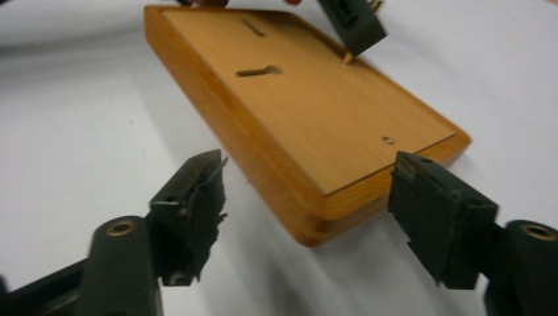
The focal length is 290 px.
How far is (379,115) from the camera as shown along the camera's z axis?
0.486 ft

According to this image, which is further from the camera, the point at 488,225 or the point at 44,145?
the point at 44,145

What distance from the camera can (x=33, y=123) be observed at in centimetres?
18.9

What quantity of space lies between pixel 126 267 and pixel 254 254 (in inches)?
3.55

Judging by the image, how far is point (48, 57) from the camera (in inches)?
9.22

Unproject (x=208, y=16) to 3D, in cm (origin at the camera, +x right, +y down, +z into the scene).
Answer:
(-4.6, -9.3, 18.8)

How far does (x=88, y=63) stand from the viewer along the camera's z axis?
8.99 inches

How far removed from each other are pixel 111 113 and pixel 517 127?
0.27 metres

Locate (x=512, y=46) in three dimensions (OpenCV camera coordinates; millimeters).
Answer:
(196, -93, 238)

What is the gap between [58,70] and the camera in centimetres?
22.3

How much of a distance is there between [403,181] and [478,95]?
16.3cm

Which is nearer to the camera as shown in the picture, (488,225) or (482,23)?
(488,225)

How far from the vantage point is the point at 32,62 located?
229 mm

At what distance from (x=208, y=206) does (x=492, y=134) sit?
187 millimetres

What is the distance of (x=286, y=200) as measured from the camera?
0.343ft

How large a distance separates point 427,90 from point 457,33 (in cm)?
9.1

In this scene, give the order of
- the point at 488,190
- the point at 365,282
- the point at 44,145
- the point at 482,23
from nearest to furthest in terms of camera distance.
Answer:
the point at 365,282
the point at 488,190
the point at 44,145
the point at 482,23

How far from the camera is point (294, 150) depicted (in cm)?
11.2

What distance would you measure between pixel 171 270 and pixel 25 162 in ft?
0.53

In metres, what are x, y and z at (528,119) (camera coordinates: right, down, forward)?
(0.166, -0.026, 0.188)

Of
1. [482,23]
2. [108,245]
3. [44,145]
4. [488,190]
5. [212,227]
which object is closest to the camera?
[108,245]

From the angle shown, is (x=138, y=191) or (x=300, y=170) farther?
(x=138, y=191)

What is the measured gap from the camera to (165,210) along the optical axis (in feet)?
0.21
